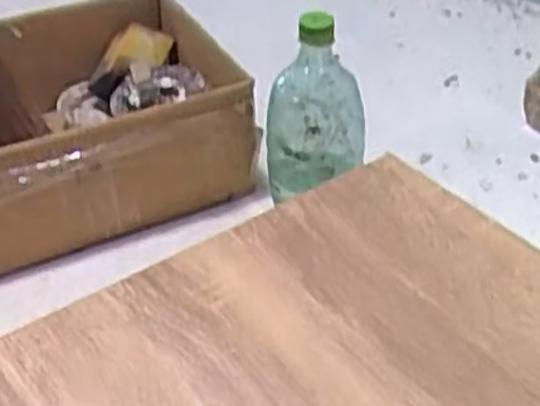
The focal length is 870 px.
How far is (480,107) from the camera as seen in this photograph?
3.217ft

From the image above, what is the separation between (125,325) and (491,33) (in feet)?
2.51

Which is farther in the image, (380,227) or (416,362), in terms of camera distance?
(380,227)

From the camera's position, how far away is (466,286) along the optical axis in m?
0.48

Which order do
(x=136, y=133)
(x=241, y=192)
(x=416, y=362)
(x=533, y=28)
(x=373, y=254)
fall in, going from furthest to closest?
(x=533, y=28) > (x=241, y=192) > (x=136, y=133) > (x=373, y=254) > (x=416, y=362)

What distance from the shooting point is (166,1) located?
842mm

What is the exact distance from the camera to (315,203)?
0.54m

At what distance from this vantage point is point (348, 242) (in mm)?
517

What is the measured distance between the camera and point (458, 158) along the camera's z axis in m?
0.90

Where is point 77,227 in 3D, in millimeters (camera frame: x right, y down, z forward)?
(-178, 23, 809)

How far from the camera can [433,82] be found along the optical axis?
1.01 meters

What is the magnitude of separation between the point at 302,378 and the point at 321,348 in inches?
0.83

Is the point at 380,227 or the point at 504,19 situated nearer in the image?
the point at 380,227

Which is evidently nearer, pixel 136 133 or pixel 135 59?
pixel 136 133

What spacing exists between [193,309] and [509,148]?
1.734 feet

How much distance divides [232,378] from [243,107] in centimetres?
39.0

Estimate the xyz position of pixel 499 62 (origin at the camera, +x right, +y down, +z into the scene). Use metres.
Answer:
(0.272, -0.166, 1.032)

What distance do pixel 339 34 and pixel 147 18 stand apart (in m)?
0.24

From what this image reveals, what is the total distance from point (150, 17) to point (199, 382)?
0.53m

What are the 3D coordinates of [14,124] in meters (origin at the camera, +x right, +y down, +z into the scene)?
(-0.225, -0.069, 0.773)

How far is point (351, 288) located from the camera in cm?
48.6

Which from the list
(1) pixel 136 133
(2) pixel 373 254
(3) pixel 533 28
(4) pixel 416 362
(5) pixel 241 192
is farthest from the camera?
(3) pixel 533 28

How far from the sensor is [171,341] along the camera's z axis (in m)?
0.46
